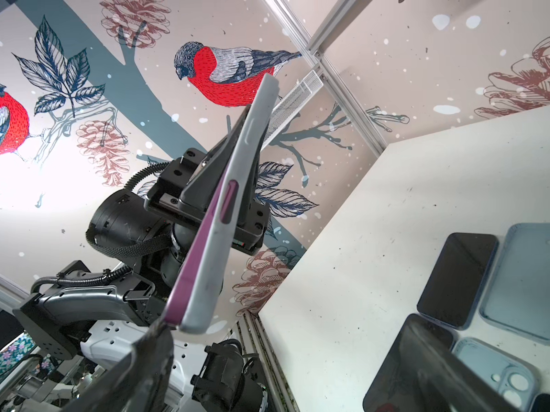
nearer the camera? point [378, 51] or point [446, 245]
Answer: point [446, 245]
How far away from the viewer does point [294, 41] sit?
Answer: 0.760 metres
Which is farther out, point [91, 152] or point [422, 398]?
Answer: point [91, 152]
